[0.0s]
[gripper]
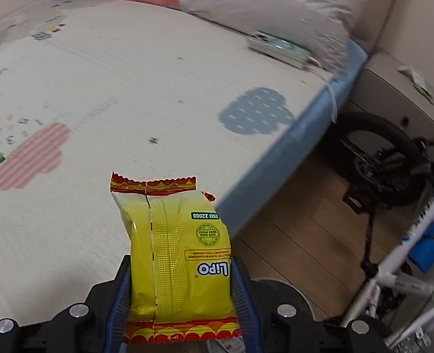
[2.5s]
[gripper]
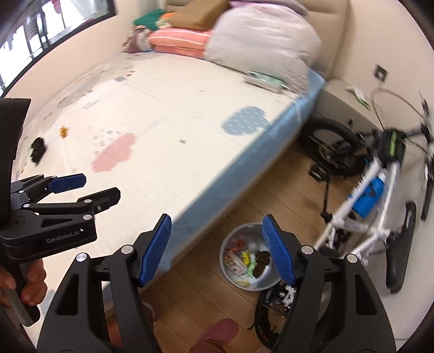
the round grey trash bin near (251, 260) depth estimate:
65 cm
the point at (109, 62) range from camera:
103 cm
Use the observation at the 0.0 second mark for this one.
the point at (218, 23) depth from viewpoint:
67 cm
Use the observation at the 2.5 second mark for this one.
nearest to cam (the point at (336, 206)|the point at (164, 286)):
The point at (164, 286)
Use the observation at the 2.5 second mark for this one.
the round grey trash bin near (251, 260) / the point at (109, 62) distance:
185 cm
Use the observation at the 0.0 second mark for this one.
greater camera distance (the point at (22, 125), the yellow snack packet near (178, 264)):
The point at (22, 125)
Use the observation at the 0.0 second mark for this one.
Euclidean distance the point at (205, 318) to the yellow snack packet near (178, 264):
3 cm
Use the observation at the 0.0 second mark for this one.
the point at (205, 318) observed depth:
10 cm
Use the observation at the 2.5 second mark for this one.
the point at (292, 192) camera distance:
86 cm
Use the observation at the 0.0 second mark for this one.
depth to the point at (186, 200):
12 cm
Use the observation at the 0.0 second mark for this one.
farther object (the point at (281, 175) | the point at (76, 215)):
The point at (281, 175)
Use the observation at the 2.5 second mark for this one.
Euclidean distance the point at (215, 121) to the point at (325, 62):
84 cm
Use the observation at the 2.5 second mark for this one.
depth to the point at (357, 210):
40 cm
